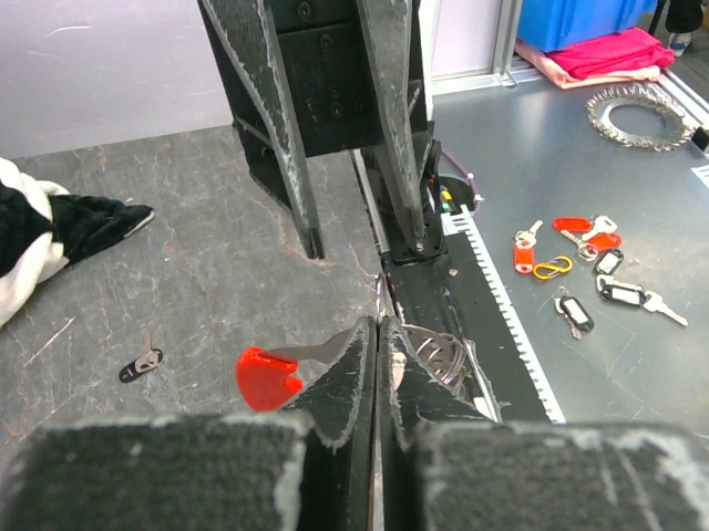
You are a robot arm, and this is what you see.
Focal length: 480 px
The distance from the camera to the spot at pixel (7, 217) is 0.544 m.
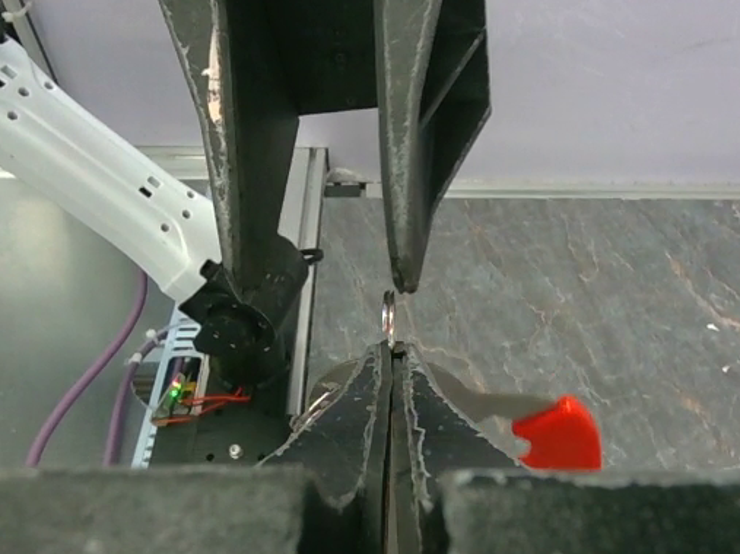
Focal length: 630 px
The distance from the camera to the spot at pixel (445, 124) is 0.180 m.
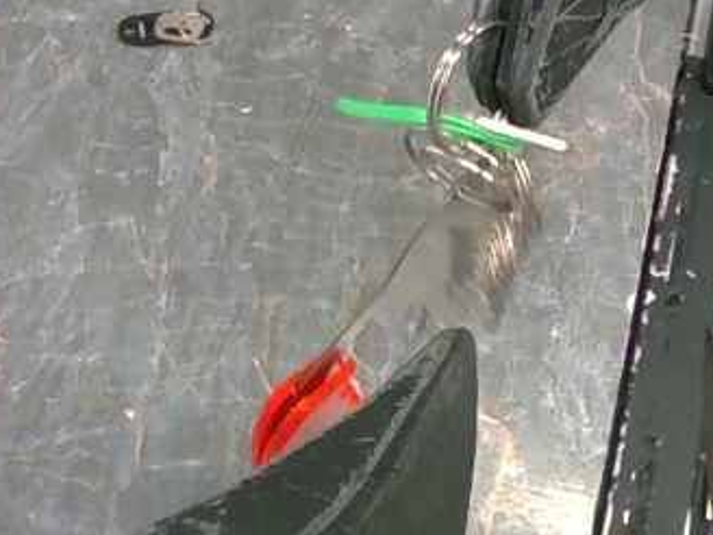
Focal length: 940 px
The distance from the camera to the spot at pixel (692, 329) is 0.466 m.
